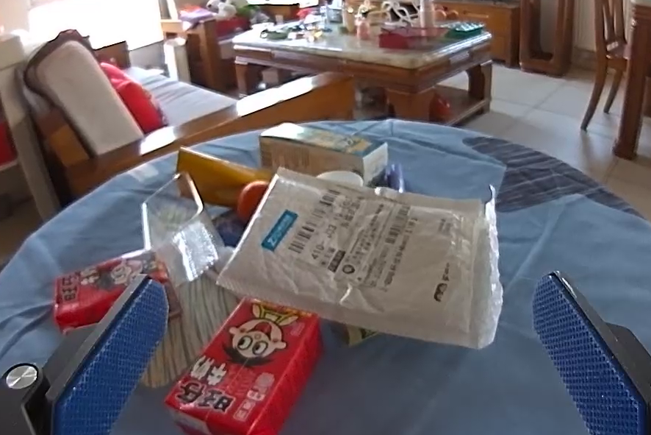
what is distance of the white plastic mailer bag located at (x=405, y=264) to the camera
Give it in centimetres. Around 25.6 cm.
Estimate the actual length of the white plastic mailer bag located at (x=405, y=264). Give it in centimetres. My estimate is 15.5 cm.
